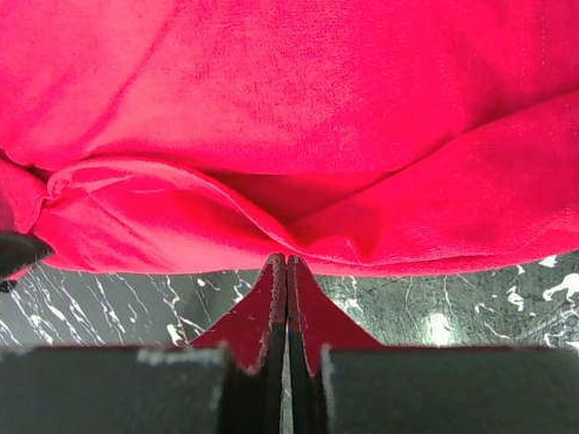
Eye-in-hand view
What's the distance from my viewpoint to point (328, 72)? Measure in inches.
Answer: 7.7 inches
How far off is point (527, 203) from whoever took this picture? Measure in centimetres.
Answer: 15.4 centimetres
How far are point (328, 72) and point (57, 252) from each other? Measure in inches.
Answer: 12.3 inches
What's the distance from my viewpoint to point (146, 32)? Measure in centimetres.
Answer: 23.6 centimetres
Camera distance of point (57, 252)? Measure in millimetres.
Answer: 400 millimetres
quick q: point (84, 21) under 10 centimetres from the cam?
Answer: no
